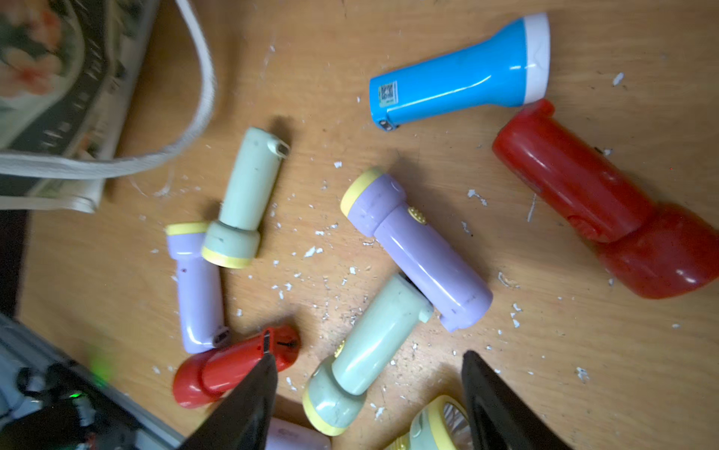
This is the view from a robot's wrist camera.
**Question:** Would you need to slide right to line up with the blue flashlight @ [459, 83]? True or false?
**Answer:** True.

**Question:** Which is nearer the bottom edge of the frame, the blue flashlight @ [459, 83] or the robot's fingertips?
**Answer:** The robot's fingertips.

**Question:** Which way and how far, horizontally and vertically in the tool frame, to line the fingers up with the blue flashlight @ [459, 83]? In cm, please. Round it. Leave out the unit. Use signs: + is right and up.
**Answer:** (6, 9)

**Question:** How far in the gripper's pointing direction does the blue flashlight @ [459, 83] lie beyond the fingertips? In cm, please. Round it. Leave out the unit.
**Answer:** 13

